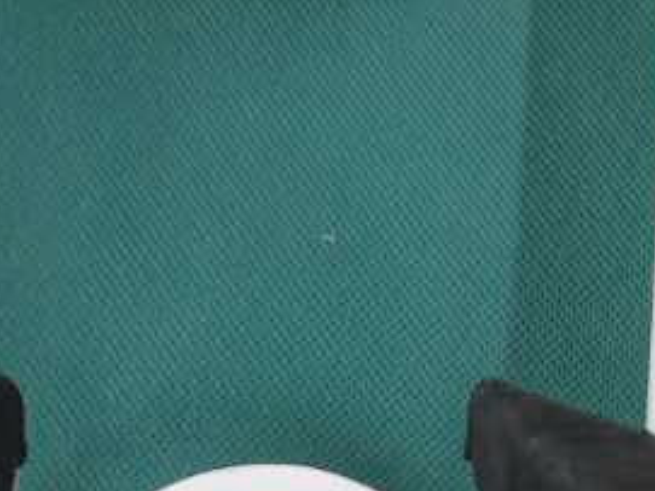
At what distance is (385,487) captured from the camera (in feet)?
0.87

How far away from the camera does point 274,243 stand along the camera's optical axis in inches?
10.84

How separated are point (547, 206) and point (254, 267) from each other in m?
0.05

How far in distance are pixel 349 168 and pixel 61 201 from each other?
0.167ft

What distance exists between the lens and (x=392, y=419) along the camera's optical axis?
0.27 m

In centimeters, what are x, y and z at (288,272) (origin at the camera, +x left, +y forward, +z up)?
(0.7, 27.4, -0.5)

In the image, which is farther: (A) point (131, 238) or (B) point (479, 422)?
(A) point (131, 238)

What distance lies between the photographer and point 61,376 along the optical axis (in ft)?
0.87

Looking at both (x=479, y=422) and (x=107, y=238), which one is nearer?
(x=479, y=422)

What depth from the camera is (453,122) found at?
286mm

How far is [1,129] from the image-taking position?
273mm

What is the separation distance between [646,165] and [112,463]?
110 millimetres

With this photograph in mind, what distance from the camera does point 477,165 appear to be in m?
0.28

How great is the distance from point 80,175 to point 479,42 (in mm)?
77

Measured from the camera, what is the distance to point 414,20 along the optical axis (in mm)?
290

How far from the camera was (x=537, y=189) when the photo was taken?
285 mm

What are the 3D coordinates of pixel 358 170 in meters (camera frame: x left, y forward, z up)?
(-0.006, 0.281, 0.013)

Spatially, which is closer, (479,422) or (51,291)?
(479,422)

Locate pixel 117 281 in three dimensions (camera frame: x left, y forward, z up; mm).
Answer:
(36, 269, -6)
